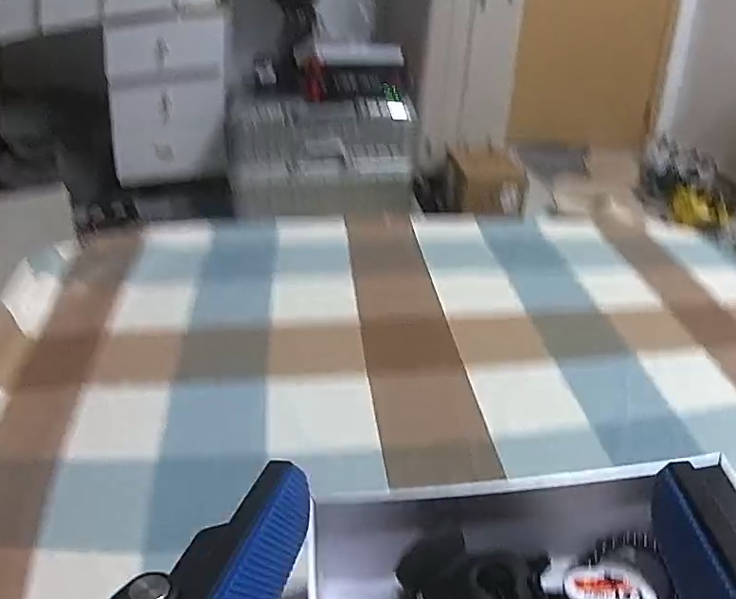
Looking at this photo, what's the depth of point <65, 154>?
1.61 metres
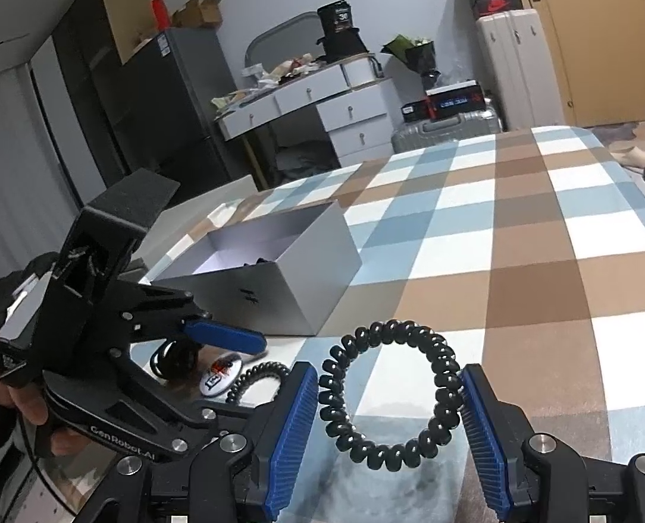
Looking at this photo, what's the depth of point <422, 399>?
0.17 metres
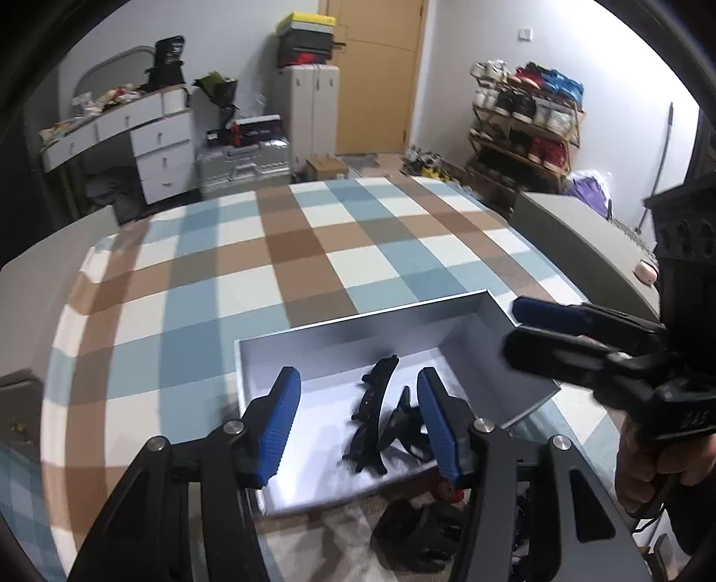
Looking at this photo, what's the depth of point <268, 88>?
1.35 metres
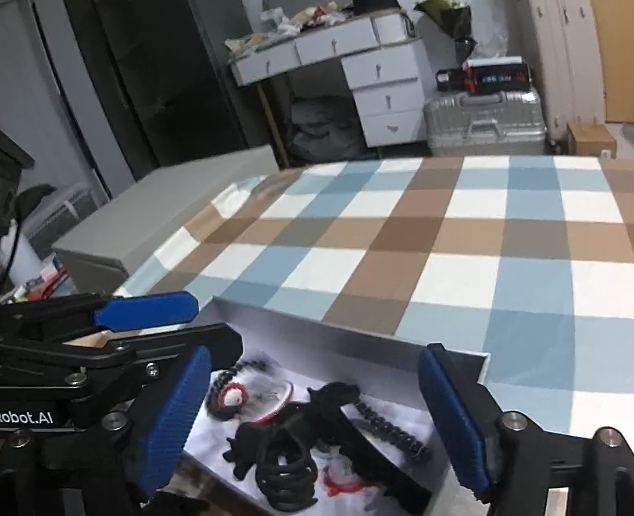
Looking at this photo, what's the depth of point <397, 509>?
0.14 metres
